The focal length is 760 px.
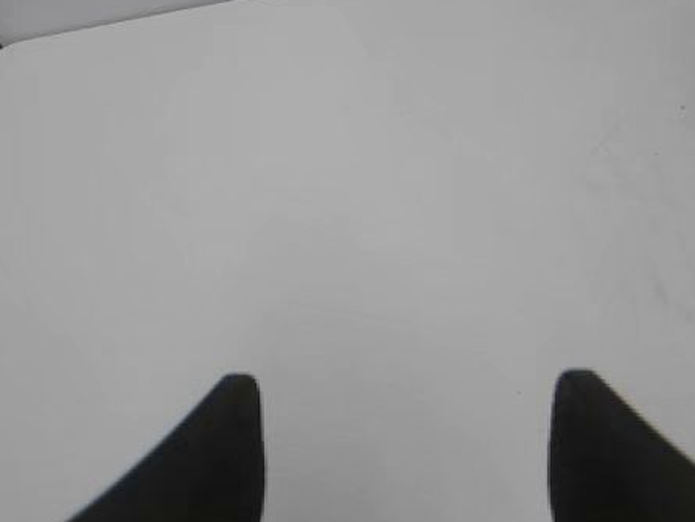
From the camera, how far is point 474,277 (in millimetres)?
393

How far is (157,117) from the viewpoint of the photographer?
0.521 meters

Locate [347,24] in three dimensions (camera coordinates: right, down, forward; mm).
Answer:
(0, -177, 562)

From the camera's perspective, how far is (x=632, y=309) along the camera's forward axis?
366mm

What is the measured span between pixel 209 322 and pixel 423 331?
0.366 ft

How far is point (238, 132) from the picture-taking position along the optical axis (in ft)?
1.635

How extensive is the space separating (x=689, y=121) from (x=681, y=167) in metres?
0.039

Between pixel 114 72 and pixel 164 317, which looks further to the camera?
pixel 114 72

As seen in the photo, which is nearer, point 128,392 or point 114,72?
point 128,392

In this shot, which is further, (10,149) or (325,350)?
(10,149)

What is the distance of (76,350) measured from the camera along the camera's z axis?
0.403 meters

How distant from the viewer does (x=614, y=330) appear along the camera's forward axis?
360 mm

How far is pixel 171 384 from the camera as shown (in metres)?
0.381

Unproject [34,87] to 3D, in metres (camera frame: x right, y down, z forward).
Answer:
(-0.226, -0.126, 0.565)

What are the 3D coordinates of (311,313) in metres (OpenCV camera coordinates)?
(-0.018, 0.027, 0.395)

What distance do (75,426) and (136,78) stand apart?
27.8 cm

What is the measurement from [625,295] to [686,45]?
0.698 feet

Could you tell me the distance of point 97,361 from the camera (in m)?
0.396

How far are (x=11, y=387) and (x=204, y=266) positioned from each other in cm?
10.9

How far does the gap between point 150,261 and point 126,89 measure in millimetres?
173

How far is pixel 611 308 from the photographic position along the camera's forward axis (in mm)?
369
